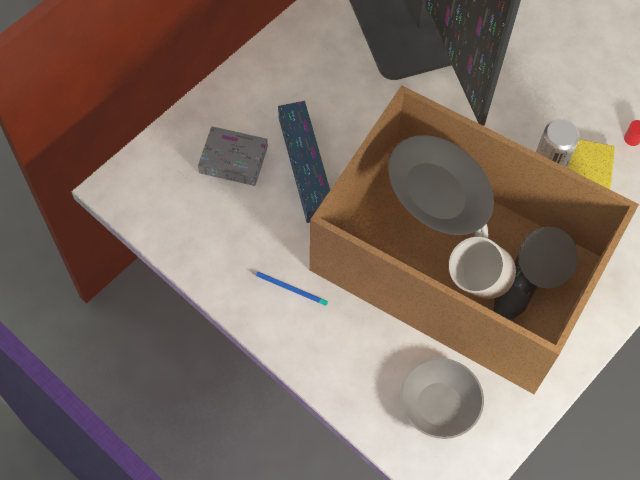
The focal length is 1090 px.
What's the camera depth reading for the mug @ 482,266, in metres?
Approx. 1.61 m.

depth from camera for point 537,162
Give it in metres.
Approx. 1.56 m.

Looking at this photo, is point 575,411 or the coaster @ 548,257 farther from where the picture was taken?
Point 575,411.

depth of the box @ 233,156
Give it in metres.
Approx. 1.71 m.

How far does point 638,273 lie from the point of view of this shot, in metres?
Approx. 1.67 m.

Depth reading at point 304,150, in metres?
Approx. 1.71 m.

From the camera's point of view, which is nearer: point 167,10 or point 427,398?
Point 427,398.

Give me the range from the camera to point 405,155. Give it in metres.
Approx. 1.56 m.

